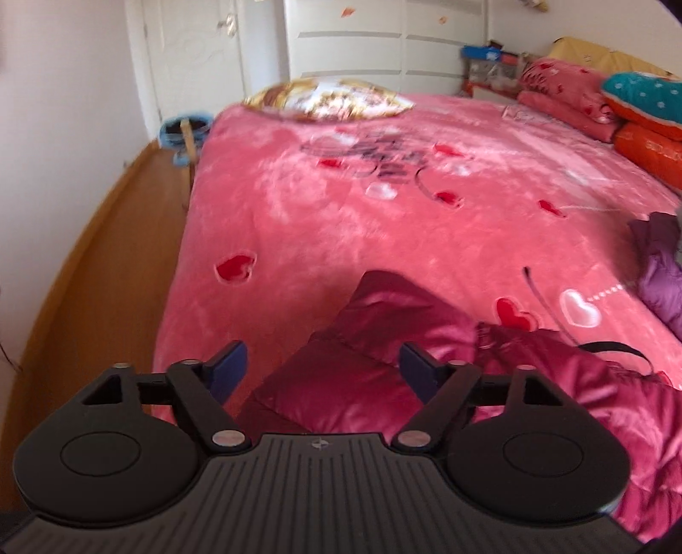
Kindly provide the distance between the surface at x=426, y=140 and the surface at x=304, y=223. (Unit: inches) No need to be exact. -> ~17 in.
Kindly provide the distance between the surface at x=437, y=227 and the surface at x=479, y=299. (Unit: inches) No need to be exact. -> ~5 in.
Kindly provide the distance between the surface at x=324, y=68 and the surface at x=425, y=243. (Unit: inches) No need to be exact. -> ~73 in.
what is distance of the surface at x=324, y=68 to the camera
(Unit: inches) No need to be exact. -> ~66 in.
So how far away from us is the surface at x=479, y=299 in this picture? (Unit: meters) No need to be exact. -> ~0.30 m.
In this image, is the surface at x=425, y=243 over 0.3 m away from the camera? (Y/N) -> Y.
